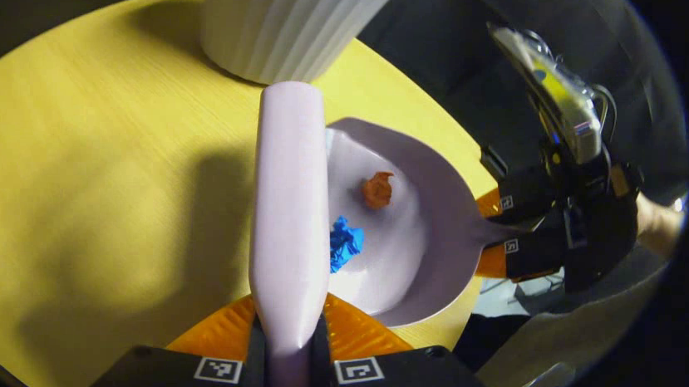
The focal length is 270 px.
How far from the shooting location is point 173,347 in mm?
70

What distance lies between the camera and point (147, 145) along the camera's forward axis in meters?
0.17

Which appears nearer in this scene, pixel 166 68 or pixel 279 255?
pixel 279 255

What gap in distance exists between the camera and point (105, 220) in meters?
0.14

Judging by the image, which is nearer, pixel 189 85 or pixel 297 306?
pixel 297 306

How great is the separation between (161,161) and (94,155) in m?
0.06

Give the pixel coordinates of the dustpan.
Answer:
(419, 243)

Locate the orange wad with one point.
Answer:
(376, 188)

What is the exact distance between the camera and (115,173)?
0.15m

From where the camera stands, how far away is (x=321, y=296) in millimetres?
105

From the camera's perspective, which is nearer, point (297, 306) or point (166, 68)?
point (297, 306)

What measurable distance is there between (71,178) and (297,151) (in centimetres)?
18.4

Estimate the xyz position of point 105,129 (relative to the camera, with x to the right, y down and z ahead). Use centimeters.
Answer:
(-19.9, -5.9, 15.0)

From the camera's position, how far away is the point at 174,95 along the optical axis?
7.70 inches

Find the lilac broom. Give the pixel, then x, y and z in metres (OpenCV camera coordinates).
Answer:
[290, 202], at (-0.023, 0.004, 0.112)

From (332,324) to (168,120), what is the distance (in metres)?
0.22

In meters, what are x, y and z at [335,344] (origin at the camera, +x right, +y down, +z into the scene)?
(0.000, 0.069, 0.092)

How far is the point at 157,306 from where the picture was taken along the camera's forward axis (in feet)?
0.48

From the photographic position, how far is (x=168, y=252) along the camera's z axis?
164mm

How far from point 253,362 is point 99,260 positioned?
6.12 inches

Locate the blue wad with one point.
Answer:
[344, 242]
